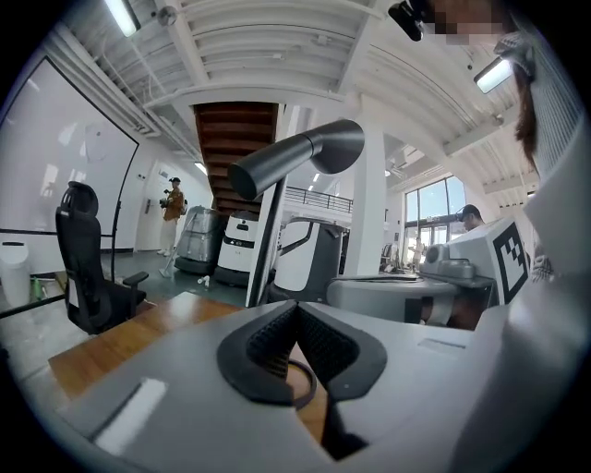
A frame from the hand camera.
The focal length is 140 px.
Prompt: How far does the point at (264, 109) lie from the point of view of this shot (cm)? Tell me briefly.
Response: From the viewpoint of this photo, the point at (264, 109) is 150.8 cm away.

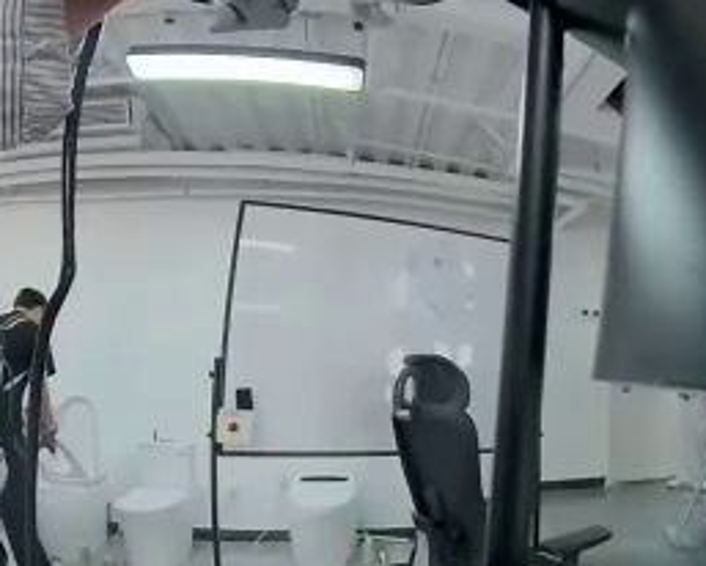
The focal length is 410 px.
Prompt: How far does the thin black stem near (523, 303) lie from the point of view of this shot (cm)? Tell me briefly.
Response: From the viewpoint of this photo, the thin black stem near (523, 303) is 10.2 cm away.

